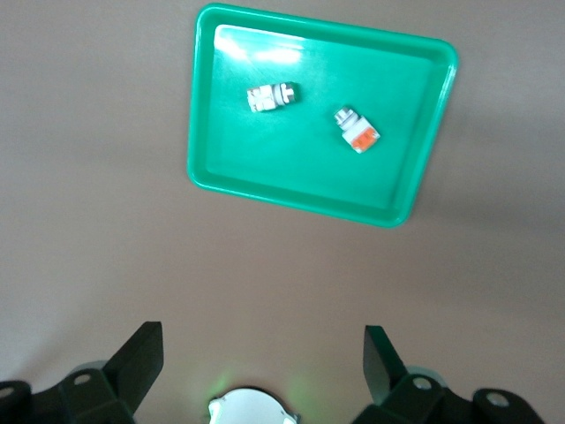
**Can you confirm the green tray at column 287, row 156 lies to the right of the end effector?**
Yes

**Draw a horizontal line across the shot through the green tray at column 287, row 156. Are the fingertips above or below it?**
The fingertips appear below the green tray at column 287, row 156 in the shot.

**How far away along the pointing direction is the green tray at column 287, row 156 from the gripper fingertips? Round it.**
The forward offset of the green tray at column 287, row 156 from the gripper's fingertips along the tool axis is 0.36 metres.

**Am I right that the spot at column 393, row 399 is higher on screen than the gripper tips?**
No.

